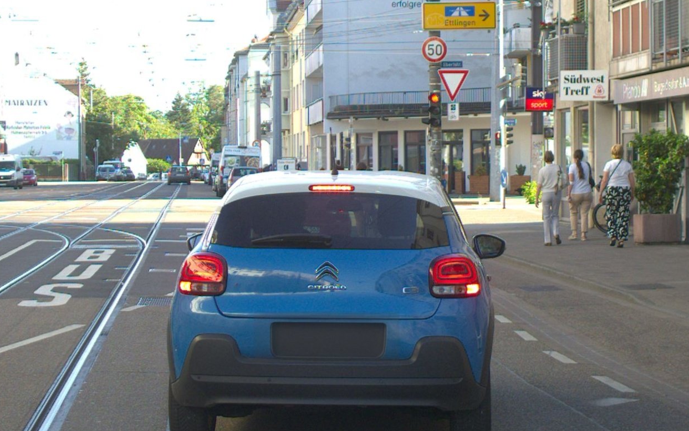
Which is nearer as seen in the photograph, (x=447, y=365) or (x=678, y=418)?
(x=447, y=365)

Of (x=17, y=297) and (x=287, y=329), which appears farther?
(x=17, y=297)

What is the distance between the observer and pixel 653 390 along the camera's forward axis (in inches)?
521

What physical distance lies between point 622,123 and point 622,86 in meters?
1.49

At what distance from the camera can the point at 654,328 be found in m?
17.9

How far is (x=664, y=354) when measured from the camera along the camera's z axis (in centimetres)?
1569

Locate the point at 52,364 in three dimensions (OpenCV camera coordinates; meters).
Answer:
(-2.18, 1.10, 14.14)

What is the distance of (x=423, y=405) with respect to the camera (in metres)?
9.21

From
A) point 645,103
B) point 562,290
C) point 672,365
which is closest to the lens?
point 672,365

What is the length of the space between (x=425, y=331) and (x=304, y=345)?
0.59 m

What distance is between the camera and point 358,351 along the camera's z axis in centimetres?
923

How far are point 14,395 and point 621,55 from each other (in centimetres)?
2758

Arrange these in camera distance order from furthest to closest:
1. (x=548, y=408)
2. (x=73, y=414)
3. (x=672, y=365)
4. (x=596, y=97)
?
1. (x=596, y=97)
2. (x=672, y=365)
3. (x=548, y=408)
4. (x=73, y=414)

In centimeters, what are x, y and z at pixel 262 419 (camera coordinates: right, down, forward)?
(-44, 108, 1011)

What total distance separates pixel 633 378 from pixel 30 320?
6.39 meters

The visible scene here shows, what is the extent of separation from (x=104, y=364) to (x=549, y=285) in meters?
11.3

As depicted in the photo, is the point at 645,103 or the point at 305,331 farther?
the point at 645,103

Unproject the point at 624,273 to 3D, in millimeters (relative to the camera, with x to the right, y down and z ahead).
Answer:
(3688, 751, 25094)

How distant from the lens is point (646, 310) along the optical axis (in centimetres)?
2018

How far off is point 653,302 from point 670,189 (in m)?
11.2

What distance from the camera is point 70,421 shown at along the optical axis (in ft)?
36.7

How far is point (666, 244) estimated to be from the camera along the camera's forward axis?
3156 centimetres

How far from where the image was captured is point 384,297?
9.31 meters
